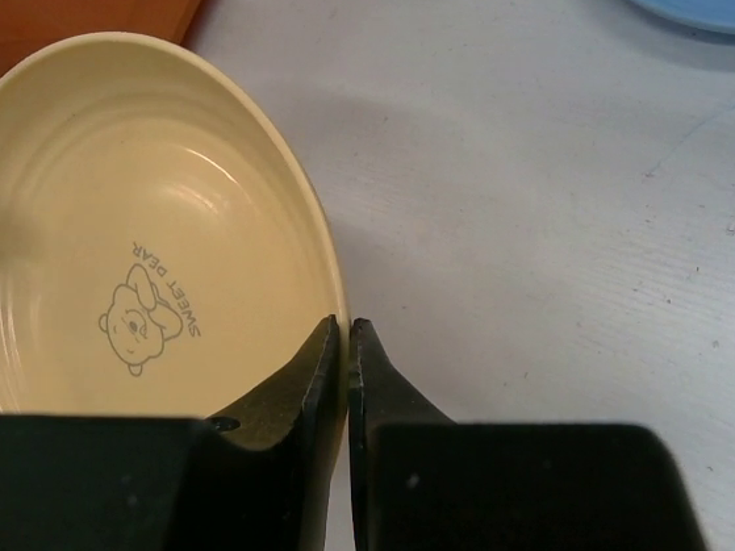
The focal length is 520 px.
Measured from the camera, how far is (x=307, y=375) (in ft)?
0.324

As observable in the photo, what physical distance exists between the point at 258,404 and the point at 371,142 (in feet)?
0.783

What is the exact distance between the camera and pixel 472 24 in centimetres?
28.3

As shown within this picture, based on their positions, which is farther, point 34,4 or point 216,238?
point 34,4

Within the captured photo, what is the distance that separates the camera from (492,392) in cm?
24.6

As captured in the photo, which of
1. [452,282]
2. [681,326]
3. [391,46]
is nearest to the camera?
[681,326]

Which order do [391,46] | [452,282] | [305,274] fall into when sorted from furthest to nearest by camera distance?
[391,46] → [452,282] → [305,274]

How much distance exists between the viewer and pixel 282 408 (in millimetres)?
83

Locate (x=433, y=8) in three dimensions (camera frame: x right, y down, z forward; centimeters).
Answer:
(3.8, -15.5, 29.7)

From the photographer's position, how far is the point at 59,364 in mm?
216

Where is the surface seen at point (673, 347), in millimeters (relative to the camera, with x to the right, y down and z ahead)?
(129, 30, 214)

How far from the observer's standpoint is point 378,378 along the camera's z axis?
0.324 ft

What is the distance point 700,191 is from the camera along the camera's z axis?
219 mm

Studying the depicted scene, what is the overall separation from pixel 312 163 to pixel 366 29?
0.293 ft

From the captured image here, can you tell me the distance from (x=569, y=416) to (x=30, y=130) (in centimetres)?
25.4

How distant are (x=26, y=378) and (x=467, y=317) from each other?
201 millimetres

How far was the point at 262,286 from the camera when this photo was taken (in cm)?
17.3

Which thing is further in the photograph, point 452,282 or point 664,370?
point 452,282

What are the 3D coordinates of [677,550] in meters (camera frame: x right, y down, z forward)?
(0.019, 0.016, 0.030)

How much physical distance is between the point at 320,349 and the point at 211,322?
8.1 cm

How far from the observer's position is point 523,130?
0.853 feet

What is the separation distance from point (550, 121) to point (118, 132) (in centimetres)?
19.6

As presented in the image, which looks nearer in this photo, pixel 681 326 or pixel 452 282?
pixel 681 326
